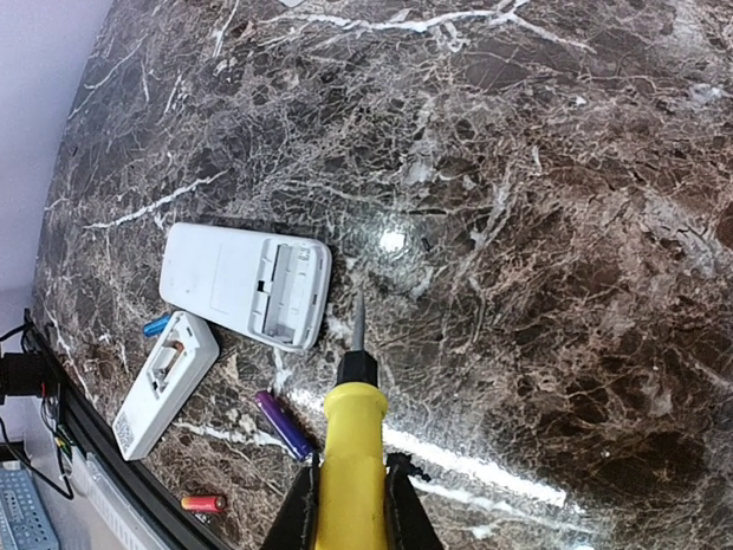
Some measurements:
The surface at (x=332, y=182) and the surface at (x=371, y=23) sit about 98 millimetres from each other.
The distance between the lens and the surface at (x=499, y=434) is 144 millimetres.
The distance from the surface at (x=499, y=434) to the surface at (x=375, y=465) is 78 millimetres.
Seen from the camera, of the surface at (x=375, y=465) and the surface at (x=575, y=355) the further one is the surface at (x=575, y=355).
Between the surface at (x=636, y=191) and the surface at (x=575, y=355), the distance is 65 millimetres.
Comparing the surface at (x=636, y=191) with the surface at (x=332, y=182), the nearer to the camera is the surface at (x=636, y=191).
